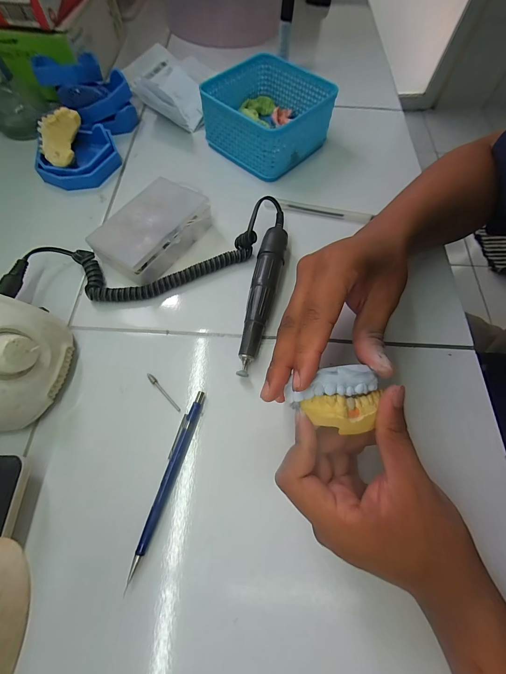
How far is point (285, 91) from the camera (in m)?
0.339
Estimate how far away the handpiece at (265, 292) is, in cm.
27.7
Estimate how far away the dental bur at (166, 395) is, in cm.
25.2
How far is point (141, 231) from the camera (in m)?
0.286
